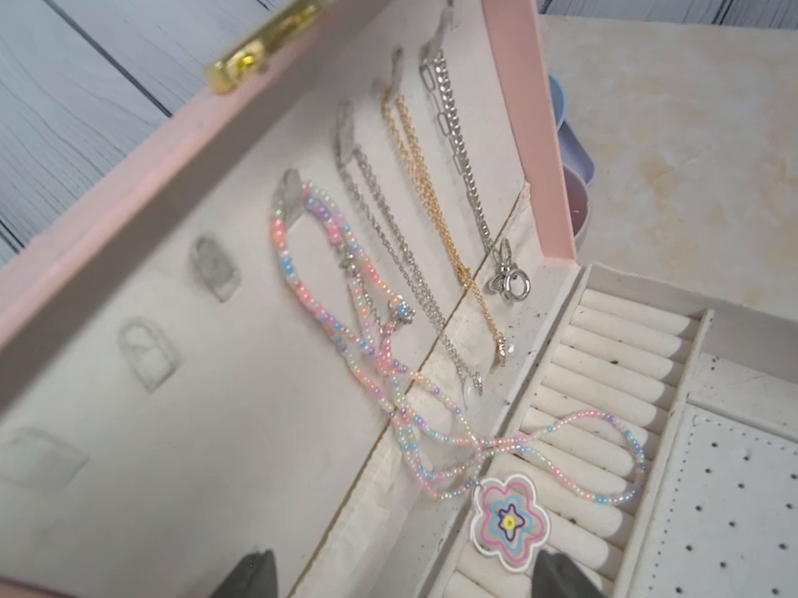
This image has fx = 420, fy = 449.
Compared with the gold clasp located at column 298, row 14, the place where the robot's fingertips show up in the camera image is lower.
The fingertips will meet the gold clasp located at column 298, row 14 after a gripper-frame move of 2 cm left, 10 cm up and 4 cm forward.
